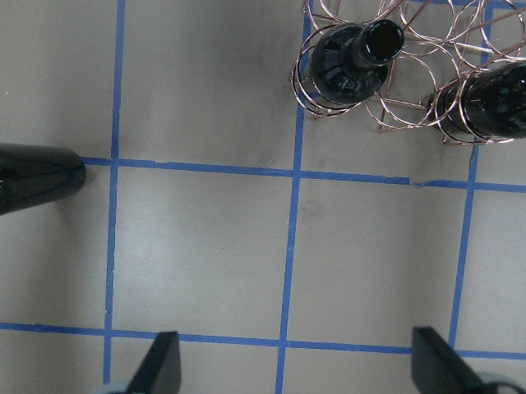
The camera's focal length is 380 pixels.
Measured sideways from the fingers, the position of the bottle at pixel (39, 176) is 24.6cm left.
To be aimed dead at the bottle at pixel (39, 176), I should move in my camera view up.
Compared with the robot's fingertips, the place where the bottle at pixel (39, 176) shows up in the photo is higher.
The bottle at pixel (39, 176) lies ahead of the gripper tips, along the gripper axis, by 23.9cm.
